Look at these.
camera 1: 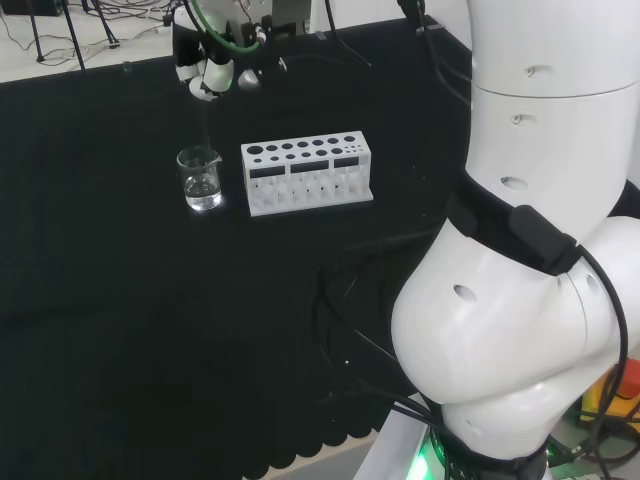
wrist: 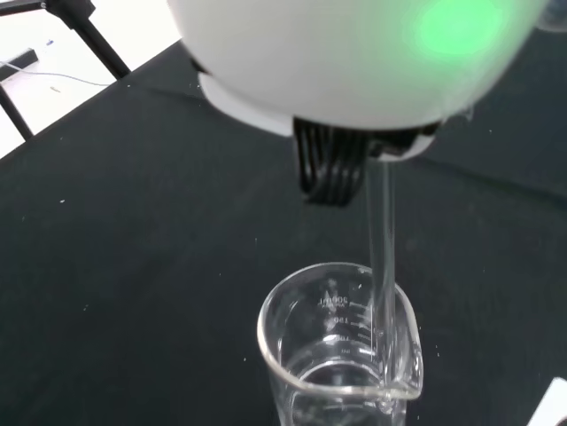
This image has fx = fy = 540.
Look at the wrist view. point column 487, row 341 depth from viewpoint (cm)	32.8
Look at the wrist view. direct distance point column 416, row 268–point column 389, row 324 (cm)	12.9
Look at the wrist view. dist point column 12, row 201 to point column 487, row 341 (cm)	39.8
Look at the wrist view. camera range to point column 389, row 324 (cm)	25.3
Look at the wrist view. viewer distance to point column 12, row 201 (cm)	47.6
